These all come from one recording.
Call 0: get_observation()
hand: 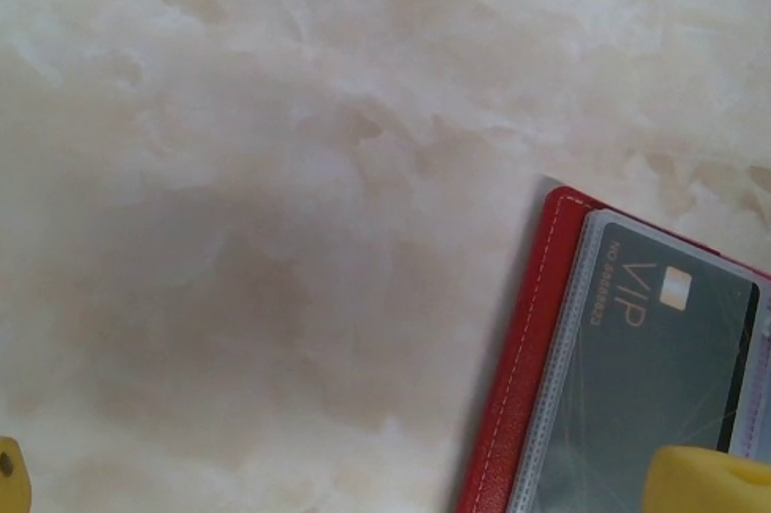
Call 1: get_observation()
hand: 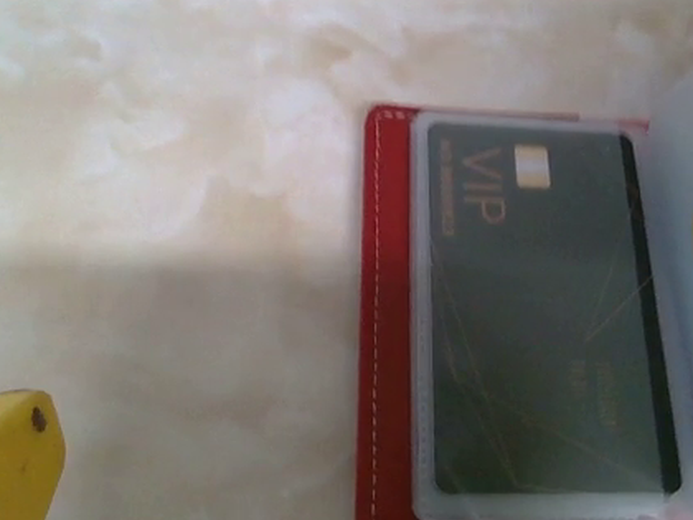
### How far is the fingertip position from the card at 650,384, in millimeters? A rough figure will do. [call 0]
116 millimeters.

